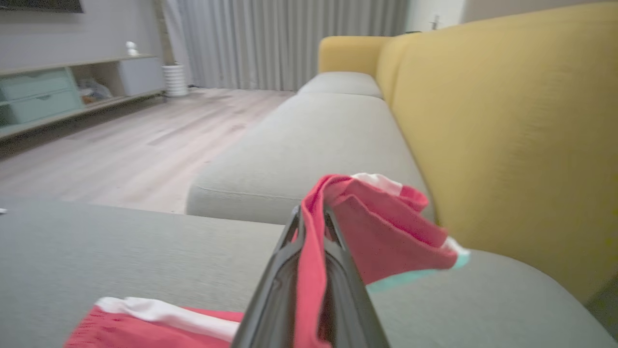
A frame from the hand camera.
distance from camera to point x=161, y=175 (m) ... 1.26
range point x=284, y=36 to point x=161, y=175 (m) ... 2.68
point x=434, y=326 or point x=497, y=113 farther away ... point x=497, y=113
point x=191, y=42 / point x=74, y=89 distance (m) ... 1.99
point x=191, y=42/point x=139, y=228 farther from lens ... point x=191, y=42
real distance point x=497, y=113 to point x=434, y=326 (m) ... 0.34
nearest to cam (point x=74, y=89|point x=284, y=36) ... point x=74, y=89
